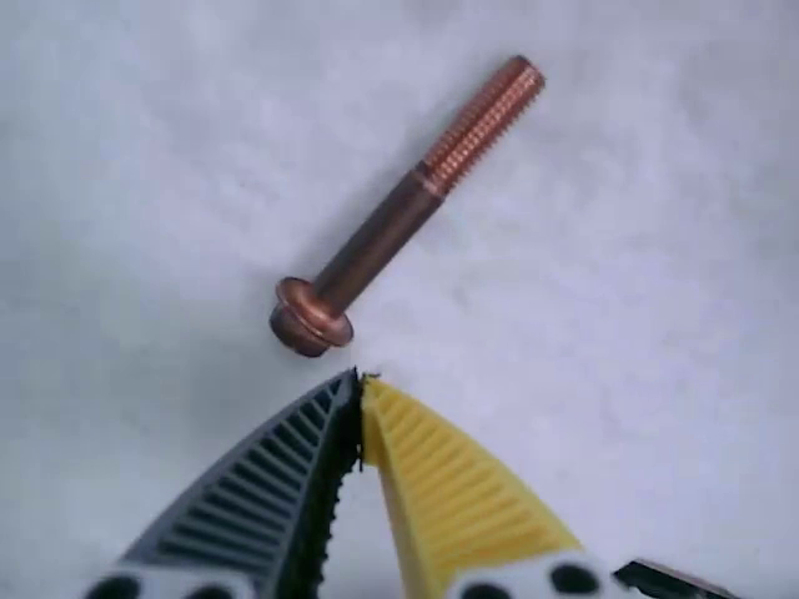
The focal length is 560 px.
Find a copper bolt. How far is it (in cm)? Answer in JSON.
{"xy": [396, 221], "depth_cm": 12.0}
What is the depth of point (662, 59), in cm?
11.5
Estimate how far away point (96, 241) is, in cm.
12.7
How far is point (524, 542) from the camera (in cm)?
8.4
